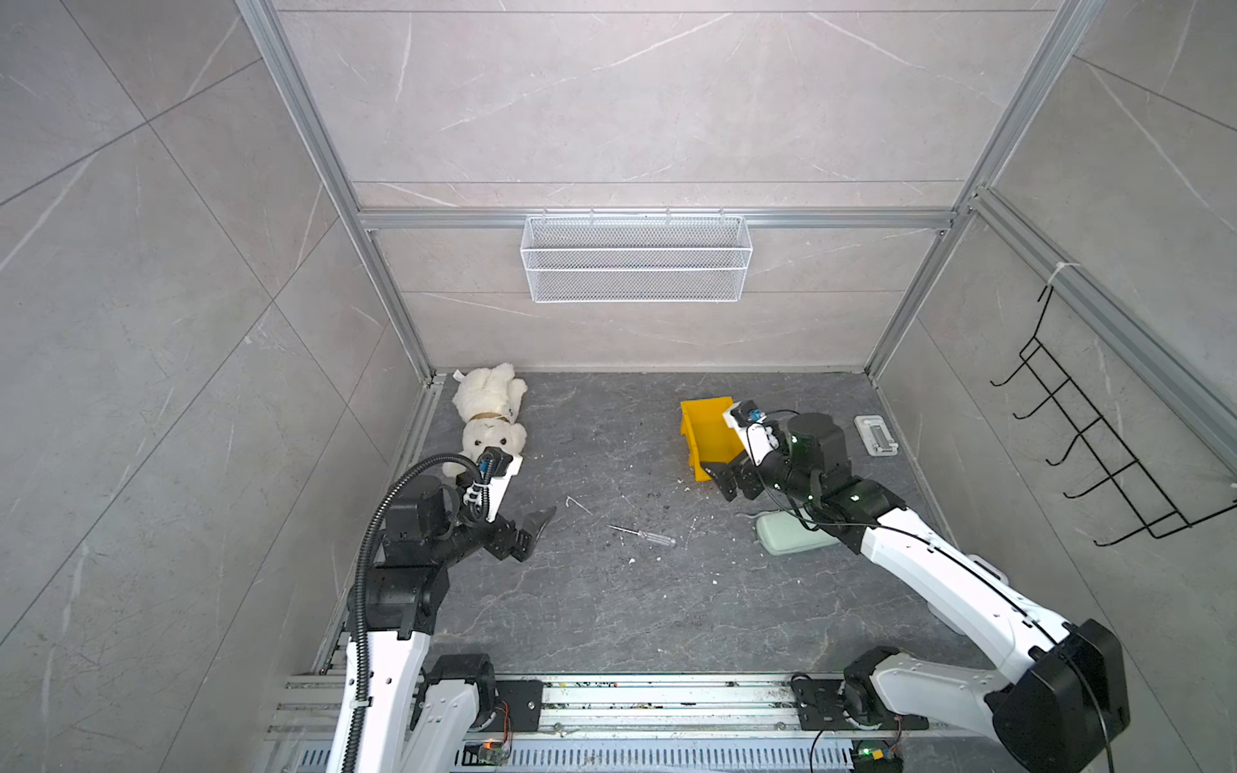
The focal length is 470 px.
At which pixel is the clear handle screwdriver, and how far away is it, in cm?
(653, 536), 92.8 cm
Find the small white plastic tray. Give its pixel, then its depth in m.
(872, 429), 1.099 m
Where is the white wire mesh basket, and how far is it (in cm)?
(710, 271), 101.1 cm
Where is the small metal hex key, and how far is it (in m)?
(579, 504), 0.988 m
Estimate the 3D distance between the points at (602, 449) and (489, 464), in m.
0.52
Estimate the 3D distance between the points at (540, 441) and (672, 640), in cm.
51.4
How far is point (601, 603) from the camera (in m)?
0.86
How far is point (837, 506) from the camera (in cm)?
57.0
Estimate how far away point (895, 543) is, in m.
0.52
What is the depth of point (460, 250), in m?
1.01
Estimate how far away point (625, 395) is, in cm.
118.1
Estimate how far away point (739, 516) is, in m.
0.96
